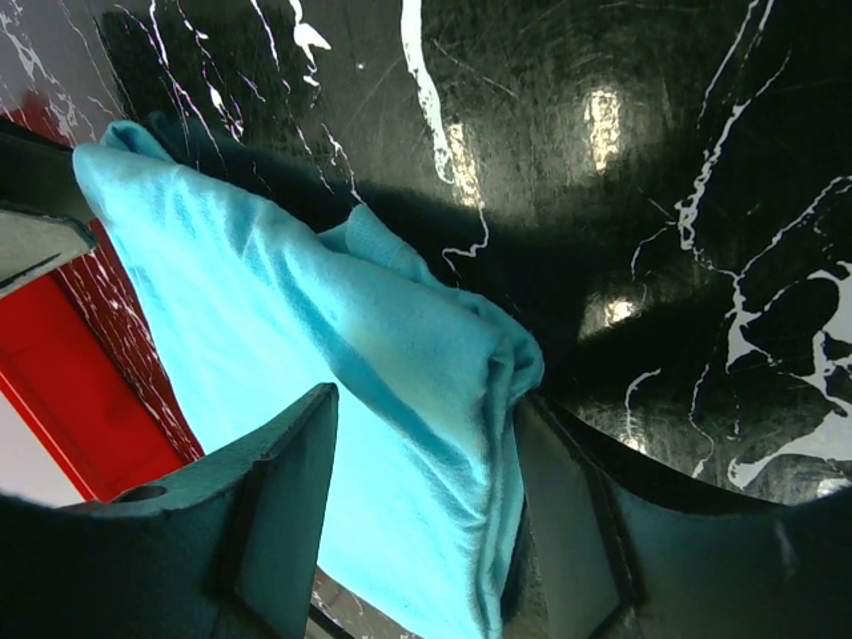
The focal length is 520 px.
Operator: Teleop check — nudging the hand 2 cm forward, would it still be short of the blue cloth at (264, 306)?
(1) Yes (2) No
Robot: (1) Yes
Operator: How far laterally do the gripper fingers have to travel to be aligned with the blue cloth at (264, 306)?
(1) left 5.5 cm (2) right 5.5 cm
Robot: (1) left 5.5 cm
